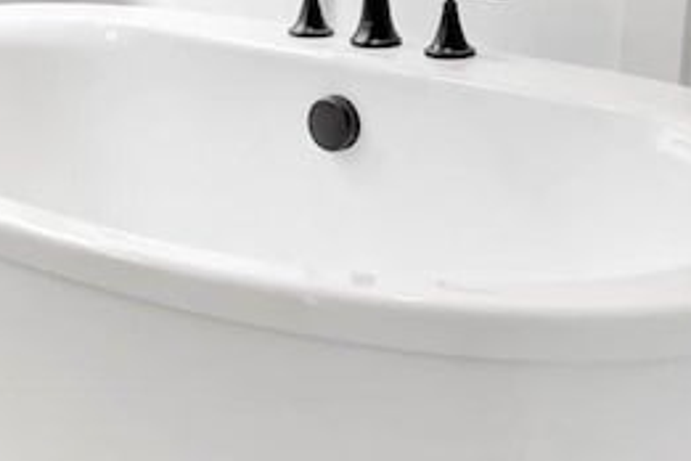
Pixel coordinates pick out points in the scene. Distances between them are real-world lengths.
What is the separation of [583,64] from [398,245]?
0.42 m

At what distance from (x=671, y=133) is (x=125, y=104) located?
974 mm

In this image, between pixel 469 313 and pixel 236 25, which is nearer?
pixel 469 313

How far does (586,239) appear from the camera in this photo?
1412 millimetres

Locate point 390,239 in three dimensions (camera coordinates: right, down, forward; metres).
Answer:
(0.06, 0.01, 1.62)

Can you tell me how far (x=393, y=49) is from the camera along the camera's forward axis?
162cm

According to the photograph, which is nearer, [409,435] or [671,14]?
[409,435]

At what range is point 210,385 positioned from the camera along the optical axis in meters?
0.87

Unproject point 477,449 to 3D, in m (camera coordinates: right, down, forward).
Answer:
(0.09, 0.15, 0.81)

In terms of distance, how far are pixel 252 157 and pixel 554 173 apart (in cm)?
53

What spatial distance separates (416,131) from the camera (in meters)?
1.54

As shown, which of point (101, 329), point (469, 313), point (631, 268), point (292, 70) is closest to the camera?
point (469, 313)

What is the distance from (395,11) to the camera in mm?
1893

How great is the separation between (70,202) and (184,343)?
1144 mm

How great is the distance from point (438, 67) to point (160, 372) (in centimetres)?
78

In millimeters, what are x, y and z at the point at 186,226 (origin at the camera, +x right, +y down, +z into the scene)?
(-276, -8, 1871)

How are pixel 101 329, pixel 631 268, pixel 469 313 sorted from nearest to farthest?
pixel 469 313 → pixel 101 329 → pixel 631 268

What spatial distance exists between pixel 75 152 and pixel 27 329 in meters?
1.01

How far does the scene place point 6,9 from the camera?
6.28 ft

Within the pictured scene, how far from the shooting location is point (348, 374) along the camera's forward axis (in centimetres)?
82

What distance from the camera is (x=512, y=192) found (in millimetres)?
1483

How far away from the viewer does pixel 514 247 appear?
4.95ft

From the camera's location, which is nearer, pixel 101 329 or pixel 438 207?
pixel 101 329
